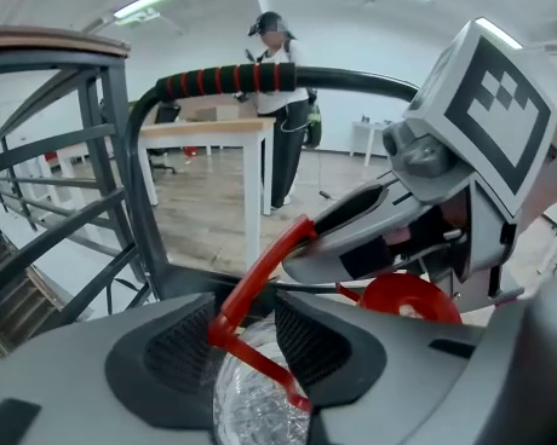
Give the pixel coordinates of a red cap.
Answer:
(409, 300)

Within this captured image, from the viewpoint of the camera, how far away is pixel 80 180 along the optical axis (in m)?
0.440

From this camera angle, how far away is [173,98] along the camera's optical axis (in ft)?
0.645

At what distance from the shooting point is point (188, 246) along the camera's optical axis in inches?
43.86

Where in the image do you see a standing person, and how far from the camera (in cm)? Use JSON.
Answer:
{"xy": [274, 111], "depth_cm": 125.7}

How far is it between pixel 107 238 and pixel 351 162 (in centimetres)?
374.4

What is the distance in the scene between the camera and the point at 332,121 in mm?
3611

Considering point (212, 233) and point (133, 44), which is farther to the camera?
point (133, 44)

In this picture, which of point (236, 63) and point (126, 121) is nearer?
point (126, 121)

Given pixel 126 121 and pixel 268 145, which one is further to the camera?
pixel 268 145

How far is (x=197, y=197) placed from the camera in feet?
5.683

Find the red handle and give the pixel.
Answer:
(260,271)

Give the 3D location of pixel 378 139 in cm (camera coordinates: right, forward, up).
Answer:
(230.4, 377.3, 179.2)

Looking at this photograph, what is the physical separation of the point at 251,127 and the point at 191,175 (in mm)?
2175

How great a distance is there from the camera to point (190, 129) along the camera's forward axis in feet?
1.641

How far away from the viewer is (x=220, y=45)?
2.713 metres

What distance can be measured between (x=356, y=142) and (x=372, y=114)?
693mm

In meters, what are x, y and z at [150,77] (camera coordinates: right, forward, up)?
(-2.975, 2.976, 3.513)

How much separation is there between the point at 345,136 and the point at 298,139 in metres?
2.990

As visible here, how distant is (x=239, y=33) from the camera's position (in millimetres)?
2586
